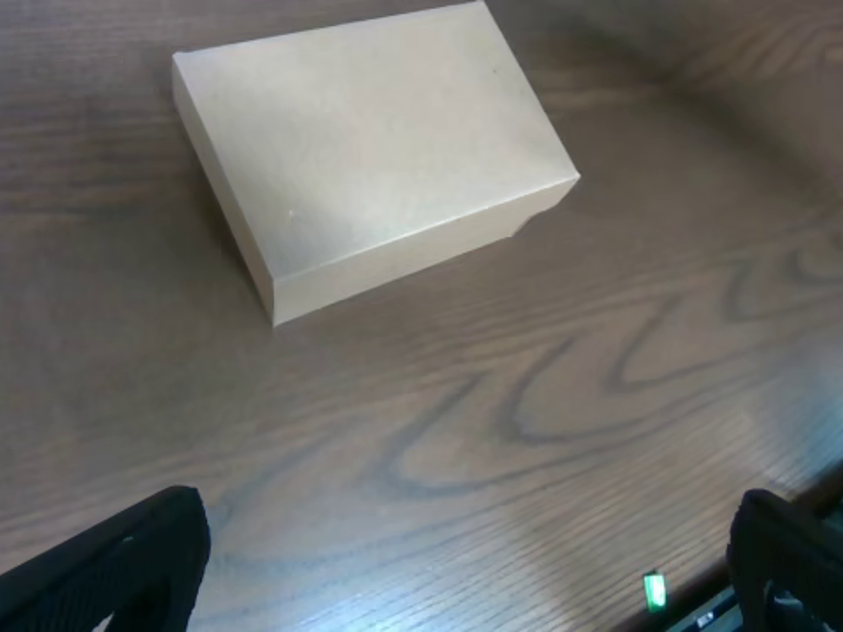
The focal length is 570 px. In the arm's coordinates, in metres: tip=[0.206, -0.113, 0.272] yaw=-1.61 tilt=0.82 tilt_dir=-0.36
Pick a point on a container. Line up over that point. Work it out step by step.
Container: at (366, 157)
Where the gripper would land: (313, 503)
Error right in the image ≈ 0.002 m
Error up in the image ≈ 0.179 m
Image right, in the arm's axes = (cos(yaw), sin(yaw)) = (cos(-1.61), sin(-1.61)) = (-0.039, -0.999)
Image up, in the arm's axes = (-sin(yaw), cos(yaw)) = (0.999, -0.039)
Move = error right * image right + error up * image up = 0.002 * (-0.039, -0.999) + 0.179 * (0.999, -0.039) = (0.179, -0.009) m
New position = tip + move = (0.206, -0.113) + (0.179, -0.009) = (0.385, -0.122) m
Length of the move = sqrt(0.179^2 + (-0.009)^2) = 0.179 m
Already lined up (within 0.02 m)? 0.179 >= 0.02, so no
